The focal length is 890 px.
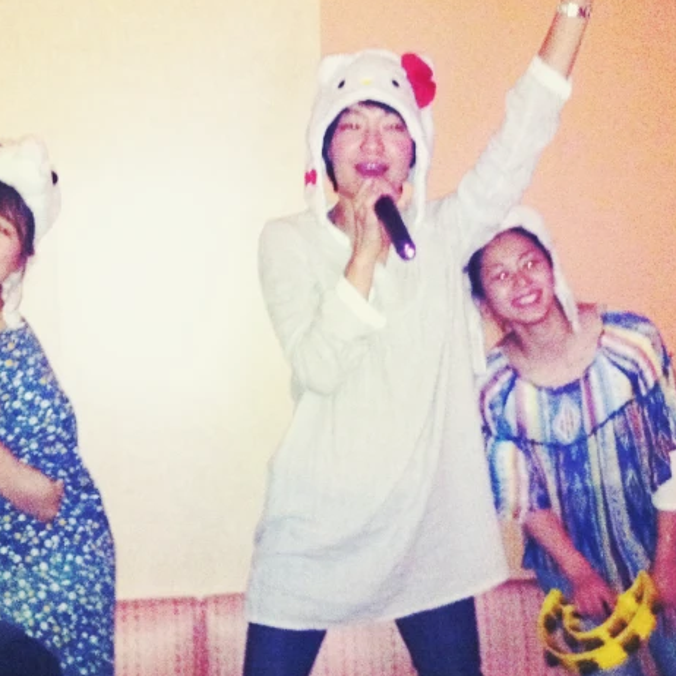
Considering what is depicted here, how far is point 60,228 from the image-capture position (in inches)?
61.8

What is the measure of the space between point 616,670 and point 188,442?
2.80 ft

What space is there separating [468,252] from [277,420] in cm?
45

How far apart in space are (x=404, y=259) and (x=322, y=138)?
27cm

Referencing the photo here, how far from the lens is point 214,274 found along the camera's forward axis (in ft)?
5.27

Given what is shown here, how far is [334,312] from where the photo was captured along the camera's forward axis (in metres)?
1.32

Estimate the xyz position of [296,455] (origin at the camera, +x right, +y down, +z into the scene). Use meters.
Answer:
(-0.07, 0.20, 1.49)

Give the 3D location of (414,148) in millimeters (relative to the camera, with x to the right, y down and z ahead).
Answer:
(130, -322, 1530)

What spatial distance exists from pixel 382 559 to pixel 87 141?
885 millimetres

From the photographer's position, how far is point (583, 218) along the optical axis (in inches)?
66.7

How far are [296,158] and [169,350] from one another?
416mm

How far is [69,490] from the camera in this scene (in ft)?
4.97

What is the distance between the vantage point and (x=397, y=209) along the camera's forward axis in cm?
141

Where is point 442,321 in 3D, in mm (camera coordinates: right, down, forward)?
(174, -28, 1493)

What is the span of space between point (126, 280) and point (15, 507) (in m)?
0.43

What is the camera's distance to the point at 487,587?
4.85 ft

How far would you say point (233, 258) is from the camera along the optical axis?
1.61m

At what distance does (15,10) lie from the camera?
1563 mm
